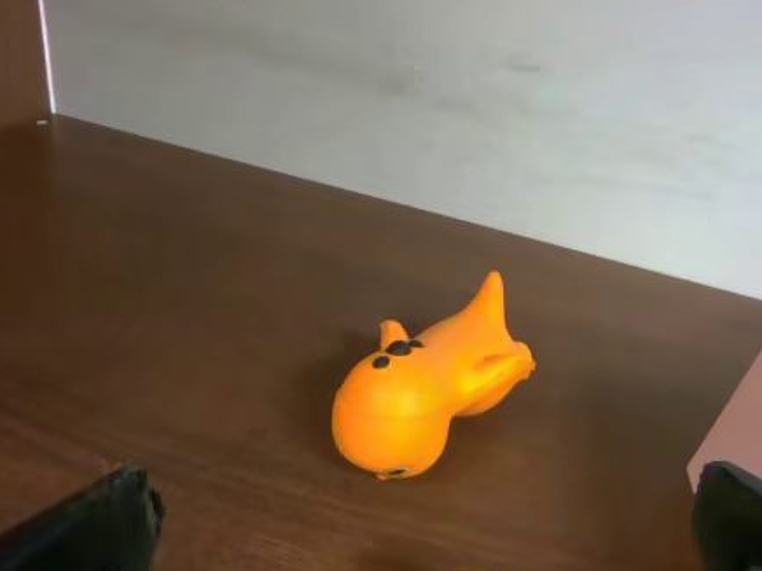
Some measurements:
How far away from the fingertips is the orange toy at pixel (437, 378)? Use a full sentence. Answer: Measured at the fingertips, my distance to the orange toy at pixel (437, 378) is 0.203 meters.
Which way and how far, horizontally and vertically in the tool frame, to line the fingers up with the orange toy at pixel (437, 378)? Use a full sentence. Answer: To line the gripper up with the orange toy at pixel (437, 378) in its own frame, it should move 0.004 meters right and 0.098 meters down.
